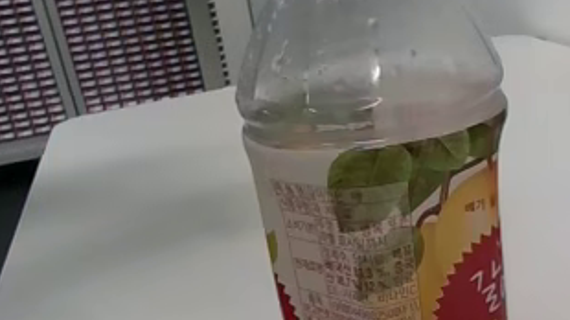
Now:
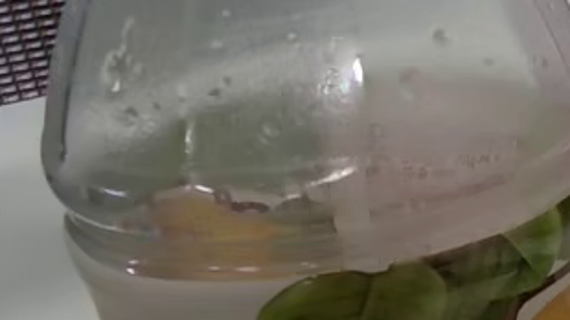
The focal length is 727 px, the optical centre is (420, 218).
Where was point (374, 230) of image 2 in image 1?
[381, 131]
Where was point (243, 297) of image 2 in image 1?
[325, 158]
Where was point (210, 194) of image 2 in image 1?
[314, 112]
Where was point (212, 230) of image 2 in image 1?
[314, 129]
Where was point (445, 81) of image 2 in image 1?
[414, 70]
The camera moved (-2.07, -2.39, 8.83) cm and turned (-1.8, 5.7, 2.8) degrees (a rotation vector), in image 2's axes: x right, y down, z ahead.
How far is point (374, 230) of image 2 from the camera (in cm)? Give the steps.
Same point in image 1: (381, 131)
Lens distortion: small
With the camera's turn undone = (381, 131) rotated by (1.8, -5.7, -2.8) degrees = (303, 110)
Disparity in y = 110 - 230 = -120 px
Pixels from centre = 110 - 218 = -108 px
Depth = (focal length × move down - pixels from centre × move ahead) / disparity = (727 × (-2.39) - (-108) × 8.83) / (-120) = (-1737.53 - (-953.64)) / (-120) = -783.89 / (-120) = 6.5 cm
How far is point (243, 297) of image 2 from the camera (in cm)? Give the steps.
Same point in image 1: (325, 158)
Lens distortion: small
With the camera's turn undone = (325, 158) rotated by (1.8, -5.7, -2.8) degrees = (246, 140)
Disparity in y = 140 - 297 = -157 px
Pixels from centre = 140 - 218 = -78 px
Depth = (focal length × move down - pixels from centre × move ahead) / disparity = (727 × (-2.39) - (-78) × 8.83) / (-157) = (-1737.53 - (-688.74)) / (-157) = -1048.79 / (-157) = 6.7 cm
